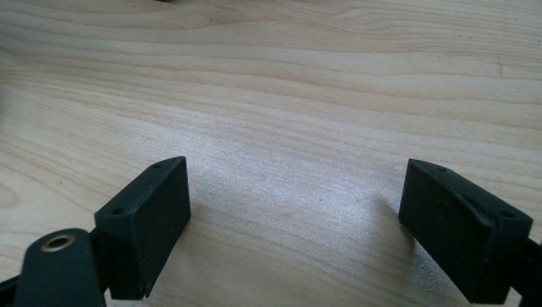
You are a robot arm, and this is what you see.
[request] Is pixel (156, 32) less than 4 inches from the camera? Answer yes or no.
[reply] no
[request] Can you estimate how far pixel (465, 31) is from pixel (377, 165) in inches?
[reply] 5.3 inches
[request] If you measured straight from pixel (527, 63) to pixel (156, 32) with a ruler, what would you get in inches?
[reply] 10.1 inches
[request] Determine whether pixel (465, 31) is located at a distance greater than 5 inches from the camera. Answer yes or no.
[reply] yes
